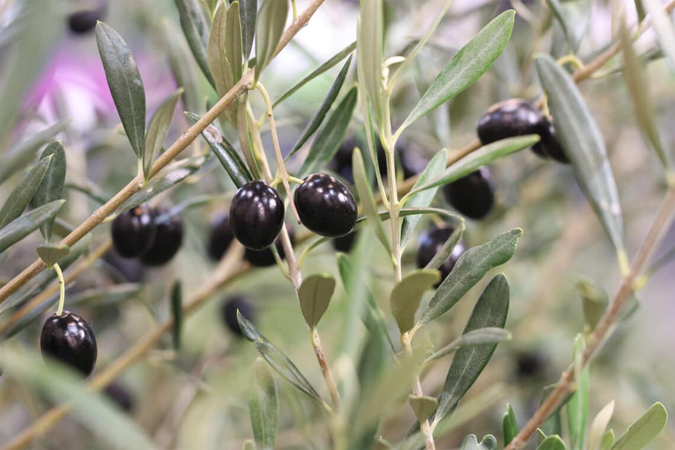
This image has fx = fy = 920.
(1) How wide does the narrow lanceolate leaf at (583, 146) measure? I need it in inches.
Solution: Close to 0.4 inches.
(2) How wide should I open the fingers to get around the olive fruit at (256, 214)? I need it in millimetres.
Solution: Probably around 13 millimetres.
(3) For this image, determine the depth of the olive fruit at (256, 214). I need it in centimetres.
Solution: It's about 21.5 centimetres away.
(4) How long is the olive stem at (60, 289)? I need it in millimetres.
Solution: That's around 13 millimetres.
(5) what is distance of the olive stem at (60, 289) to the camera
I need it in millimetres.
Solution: Estimated at 233 millimetres.
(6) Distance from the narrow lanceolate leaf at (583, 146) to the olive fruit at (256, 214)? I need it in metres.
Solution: Best guess: 0.102 metres.
